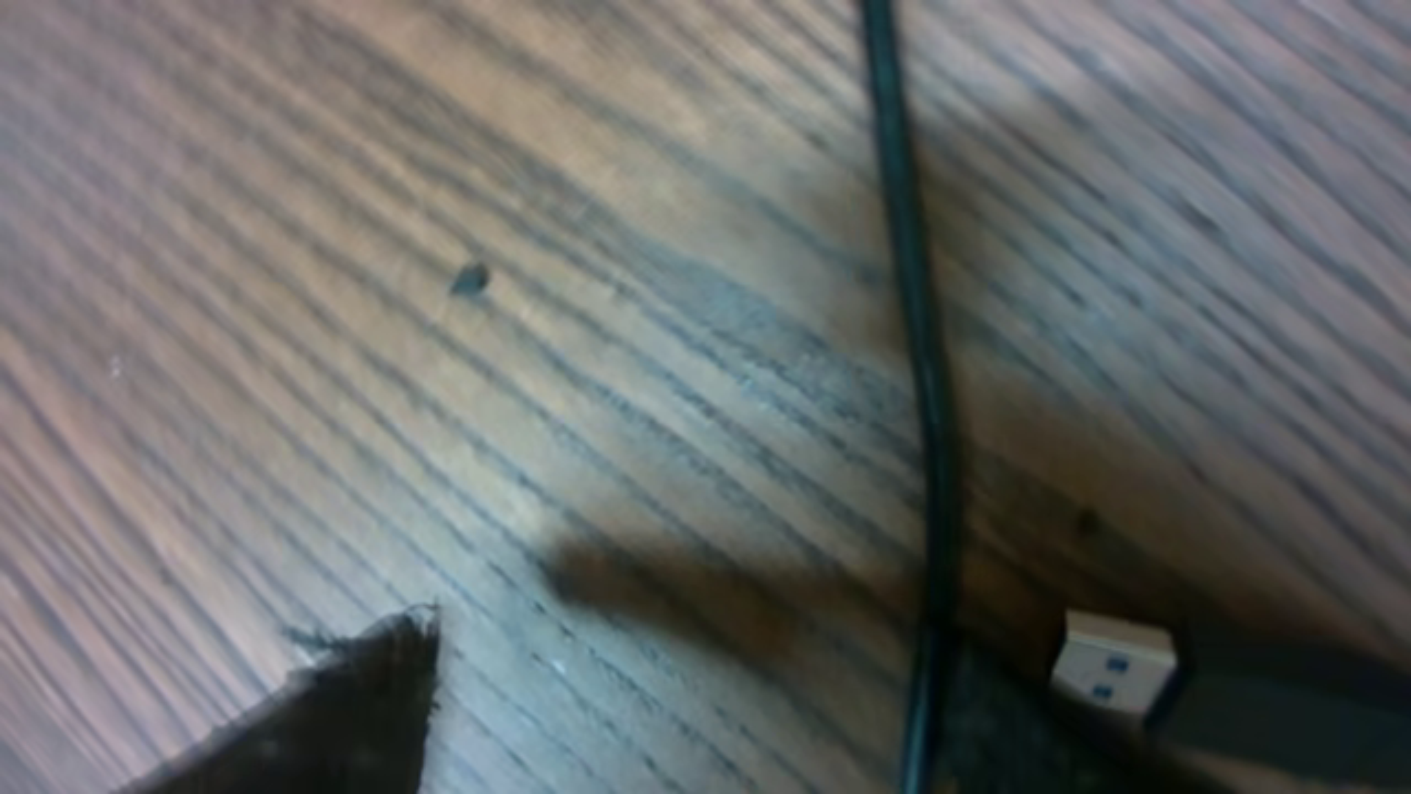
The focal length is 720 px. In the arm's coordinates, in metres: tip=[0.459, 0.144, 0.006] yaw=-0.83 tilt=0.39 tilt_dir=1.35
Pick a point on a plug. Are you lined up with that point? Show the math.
Plug: at (1114, 669)
Spot straight below the gripper: (716, 620)
Offset right in the image ≈ 0.051 m
Offset up in the image ≈ 0.002 m
Image right, in the arm's axes = (cos(yaw), sin(yaw)) = (cos(-0.83), sin(-0.83)) = (0.675, -0.738)
Image up, in the arm's axes = (-sin(yaw), cos(yaw)) = (0.738, 0.675)
Move = offset right × image right + offset up × image up = 0.051 × (0.675, -0.738) + 0.002 × (0.738, 0.675) = (0.036, -0.036) m
Target = tip + move = (0.459, 0.144) + (0.036, -0.036) = (0.495, 0.108) m
Length of the move = √(0.036² + (-0.036)²) = 0.051 m
Lined up (within 0.02 m)? 0.051 ≥ 0.02, so no
